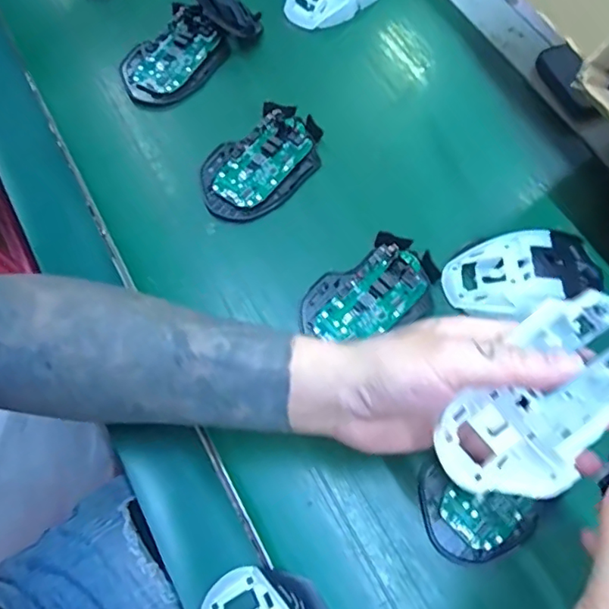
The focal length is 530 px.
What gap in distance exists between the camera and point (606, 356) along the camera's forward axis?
267mm

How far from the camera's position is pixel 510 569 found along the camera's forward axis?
32.0 cm

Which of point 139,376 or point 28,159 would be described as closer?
point 139,376

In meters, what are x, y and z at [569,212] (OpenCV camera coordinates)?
(0.272, -0.094, 0.538)

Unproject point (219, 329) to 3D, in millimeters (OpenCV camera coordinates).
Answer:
(-46, 14, 296)

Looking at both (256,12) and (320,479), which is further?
(256,12)

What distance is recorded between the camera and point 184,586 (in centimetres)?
33.7

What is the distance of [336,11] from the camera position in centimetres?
51.6

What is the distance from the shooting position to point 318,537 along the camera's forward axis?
12.96 inches

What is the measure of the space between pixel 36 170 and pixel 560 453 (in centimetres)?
43.9

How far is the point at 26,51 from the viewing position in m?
0.606

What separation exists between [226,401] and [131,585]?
0.256 meters

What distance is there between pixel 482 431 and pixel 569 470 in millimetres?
43

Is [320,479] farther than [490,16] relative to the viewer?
No

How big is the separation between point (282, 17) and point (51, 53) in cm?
27.5

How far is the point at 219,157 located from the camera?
1.477 ft

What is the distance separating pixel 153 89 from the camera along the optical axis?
47.7cm

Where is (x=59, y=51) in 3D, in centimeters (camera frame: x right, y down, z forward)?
(-27.0, -28.0, 60.8)

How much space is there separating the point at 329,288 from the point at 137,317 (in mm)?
150

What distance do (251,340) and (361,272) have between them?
134 millimetres

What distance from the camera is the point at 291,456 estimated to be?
343mm

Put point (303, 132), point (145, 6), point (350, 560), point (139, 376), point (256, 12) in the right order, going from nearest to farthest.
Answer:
point (139, 376), point (350, 560), point (303, 132), point (256, 12), point (145, 6)

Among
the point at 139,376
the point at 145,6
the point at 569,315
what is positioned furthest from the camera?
the point at 145,6
